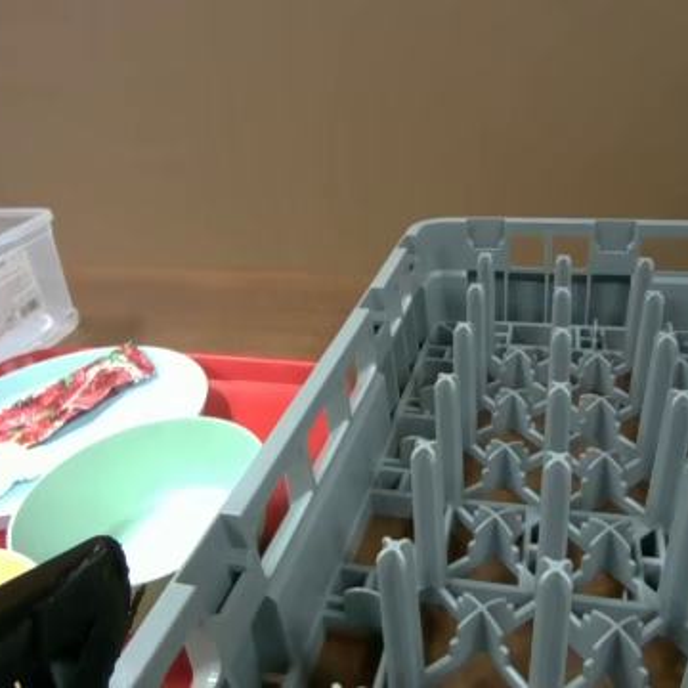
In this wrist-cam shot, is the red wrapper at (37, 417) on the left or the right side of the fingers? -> left
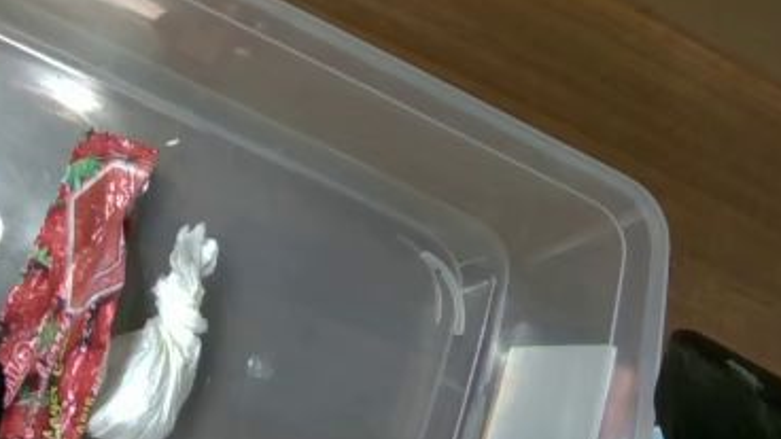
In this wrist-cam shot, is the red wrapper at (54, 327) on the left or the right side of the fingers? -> left
